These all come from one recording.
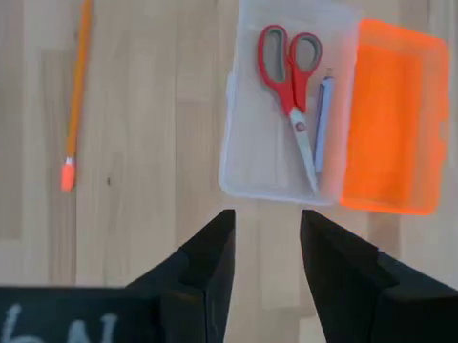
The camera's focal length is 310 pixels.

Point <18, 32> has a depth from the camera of 29.6 cm.
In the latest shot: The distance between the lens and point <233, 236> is 9.1 cm.
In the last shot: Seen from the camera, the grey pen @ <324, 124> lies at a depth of 35.1 cm.
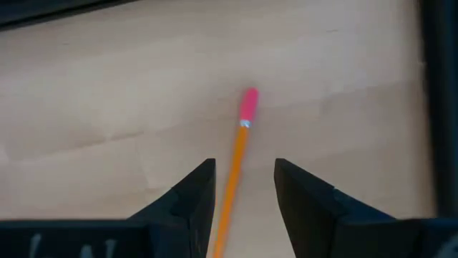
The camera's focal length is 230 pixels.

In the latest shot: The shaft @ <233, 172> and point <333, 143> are 8.5 cm apart.
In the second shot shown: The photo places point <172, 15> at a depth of 17.8 cm.
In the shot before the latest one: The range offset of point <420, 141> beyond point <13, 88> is 9.3 cm.
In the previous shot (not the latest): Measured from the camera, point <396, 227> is 38.6 cm away.
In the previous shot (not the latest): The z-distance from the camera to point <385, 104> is 38.2 cm.
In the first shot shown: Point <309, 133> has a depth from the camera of 35.5 cm.
